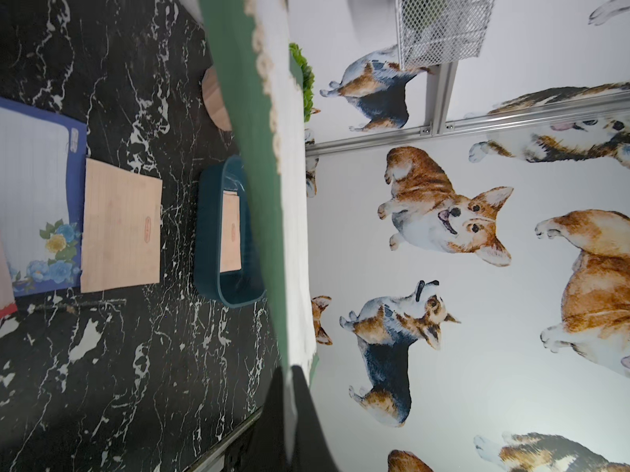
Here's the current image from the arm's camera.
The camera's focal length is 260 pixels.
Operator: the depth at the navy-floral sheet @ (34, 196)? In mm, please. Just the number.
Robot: 223
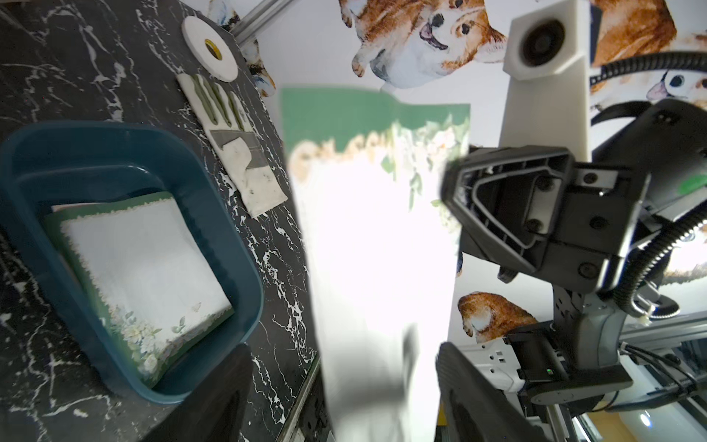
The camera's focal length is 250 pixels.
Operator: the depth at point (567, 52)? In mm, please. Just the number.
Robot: 133
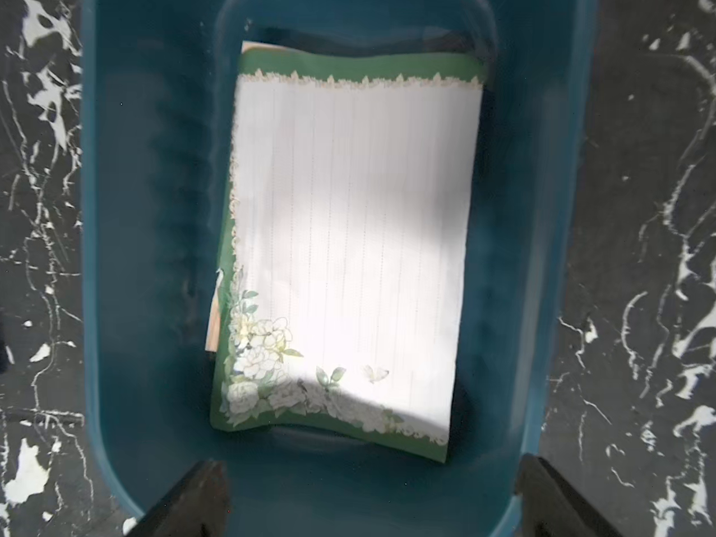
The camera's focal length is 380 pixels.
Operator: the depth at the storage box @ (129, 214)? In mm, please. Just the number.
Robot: 152
